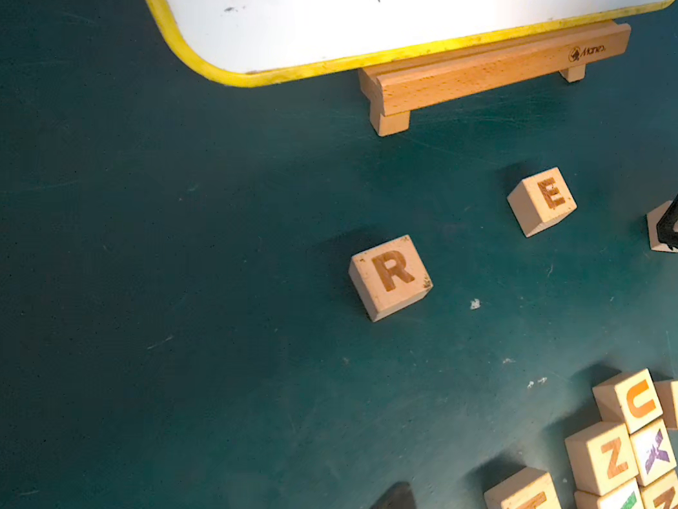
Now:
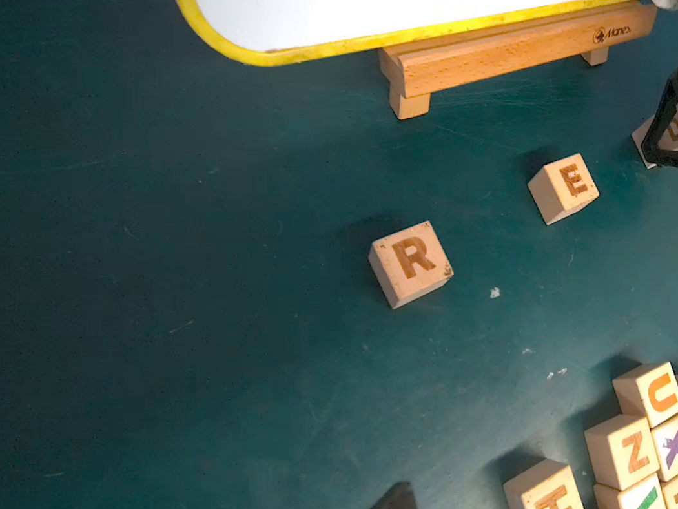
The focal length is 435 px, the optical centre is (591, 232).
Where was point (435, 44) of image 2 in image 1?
[413, 64]
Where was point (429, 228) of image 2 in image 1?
[408, 242]
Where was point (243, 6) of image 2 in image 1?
[224, 31]
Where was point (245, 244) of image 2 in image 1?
[225, 260]
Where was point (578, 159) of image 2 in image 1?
[555, 172]
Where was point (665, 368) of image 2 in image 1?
[643, 375]
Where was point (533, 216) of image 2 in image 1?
[512, 228]
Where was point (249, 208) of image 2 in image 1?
[229, 225]
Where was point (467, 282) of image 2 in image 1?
[447, 294]
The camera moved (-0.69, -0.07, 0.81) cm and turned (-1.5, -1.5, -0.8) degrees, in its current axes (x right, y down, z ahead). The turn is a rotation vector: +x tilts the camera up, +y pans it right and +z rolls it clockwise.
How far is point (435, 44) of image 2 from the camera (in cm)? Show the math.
Match in image 1: (413, 64)
Lens distortion: small, but non-square pixels can throw off triangulation
Estimated depth ~ 22.1 cm
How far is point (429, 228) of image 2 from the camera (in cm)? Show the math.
Match in image 1: (408, 242)
Lens distortion: small
Without the rotation = (408, 242) rotated by (1.5, 1.5, 0.8) degrees = (421, 228)
Parallax in x = 421 - 429 = -8 px, too small to triangulate
Estimated depth ~ 21.9 cm
